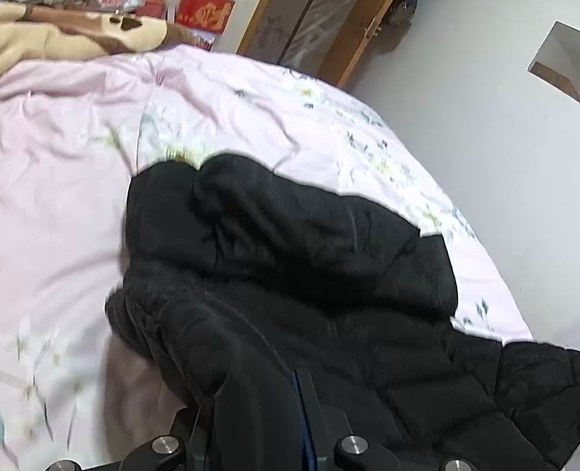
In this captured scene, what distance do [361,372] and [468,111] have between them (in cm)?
184.7

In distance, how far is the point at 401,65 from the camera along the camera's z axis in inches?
90.71

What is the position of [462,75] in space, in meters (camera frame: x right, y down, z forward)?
(1.041, -0.993, 1.728)

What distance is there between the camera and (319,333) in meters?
0.358

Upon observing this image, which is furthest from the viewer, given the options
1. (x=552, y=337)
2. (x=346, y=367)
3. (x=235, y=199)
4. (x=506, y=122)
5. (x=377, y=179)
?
(x=506, y=122)

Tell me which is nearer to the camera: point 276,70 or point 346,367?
point 346,367

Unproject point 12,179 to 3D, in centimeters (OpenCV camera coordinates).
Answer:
(-40.1, -10.1, 38.0)

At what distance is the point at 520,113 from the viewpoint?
1355 mm

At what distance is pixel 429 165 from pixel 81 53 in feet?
5.994

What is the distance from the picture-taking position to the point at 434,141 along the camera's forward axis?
6.251 ft

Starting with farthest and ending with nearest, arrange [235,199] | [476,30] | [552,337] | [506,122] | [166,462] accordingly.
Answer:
[476,30] → [506,122] → [552,337] → [235,199] → [166,462]

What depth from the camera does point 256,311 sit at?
343mm

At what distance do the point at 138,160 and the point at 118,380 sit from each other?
0.362 metres

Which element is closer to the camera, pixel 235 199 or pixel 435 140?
pixel 235 199

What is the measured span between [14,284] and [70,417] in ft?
0.560

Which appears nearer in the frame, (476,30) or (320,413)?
(320,413)

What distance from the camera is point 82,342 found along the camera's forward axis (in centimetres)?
25.7

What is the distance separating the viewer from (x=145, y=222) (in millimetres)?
352

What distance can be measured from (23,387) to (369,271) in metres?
0.385

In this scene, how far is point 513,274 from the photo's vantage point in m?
1.303

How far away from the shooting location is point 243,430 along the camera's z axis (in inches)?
2.83

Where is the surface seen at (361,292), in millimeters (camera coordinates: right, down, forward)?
(88, 67, 409)

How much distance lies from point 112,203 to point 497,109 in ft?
5.971
